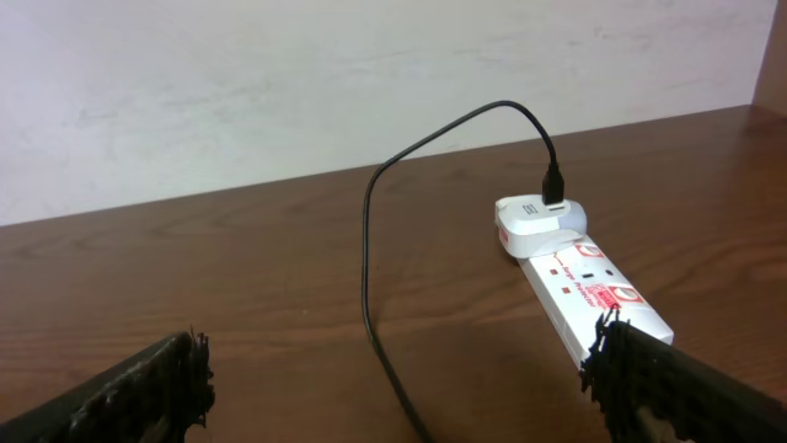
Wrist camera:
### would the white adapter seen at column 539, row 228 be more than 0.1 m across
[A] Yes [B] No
B

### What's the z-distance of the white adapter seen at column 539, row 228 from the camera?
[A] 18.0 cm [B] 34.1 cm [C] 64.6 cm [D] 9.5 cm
B

